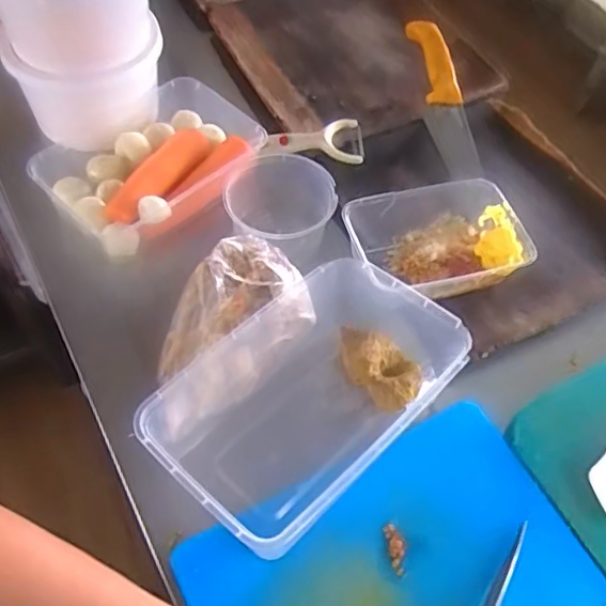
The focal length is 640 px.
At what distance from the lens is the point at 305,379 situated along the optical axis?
0.60m

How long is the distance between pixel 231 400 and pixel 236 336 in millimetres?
67

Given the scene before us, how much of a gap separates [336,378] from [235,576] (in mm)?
195

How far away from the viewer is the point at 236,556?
0.50 metres

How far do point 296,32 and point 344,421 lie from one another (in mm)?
587

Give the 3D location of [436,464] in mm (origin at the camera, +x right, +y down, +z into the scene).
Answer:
(113, 137, 543)

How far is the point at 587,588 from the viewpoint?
49.9cm

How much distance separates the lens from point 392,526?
51.7 cm

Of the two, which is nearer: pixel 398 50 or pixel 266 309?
pixel 266 309

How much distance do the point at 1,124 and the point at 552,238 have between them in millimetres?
688

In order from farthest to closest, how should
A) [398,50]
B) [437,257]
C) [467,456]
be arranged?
[398,50] → [437,257] → [467,456]

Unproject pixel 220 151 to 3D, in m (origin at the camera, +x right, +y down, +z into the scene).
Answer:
(-0.091, -0.166, 0.702)

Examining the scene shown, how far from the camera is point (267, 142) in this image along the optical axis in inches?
29.07

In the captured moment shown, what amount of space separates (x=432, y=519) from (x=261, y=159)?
0.40m

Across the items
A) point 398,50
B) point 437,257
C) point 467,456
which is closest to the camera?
point 467,456

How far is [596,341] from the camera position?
2.198 feet

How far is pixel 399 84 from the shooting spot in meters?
0.83

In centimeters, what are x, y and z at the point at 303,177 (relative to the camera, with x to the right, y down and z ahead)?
(-0.1, -13.6, 70.2)

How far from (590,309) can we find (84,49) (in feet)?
1.90

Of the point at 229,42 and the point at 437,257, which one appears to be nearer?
the point at 437,257

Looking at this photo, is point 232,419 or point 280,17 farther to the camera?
point 280,17

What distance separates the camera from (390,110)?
811mm

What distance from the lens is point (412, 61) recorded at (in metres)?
0.85
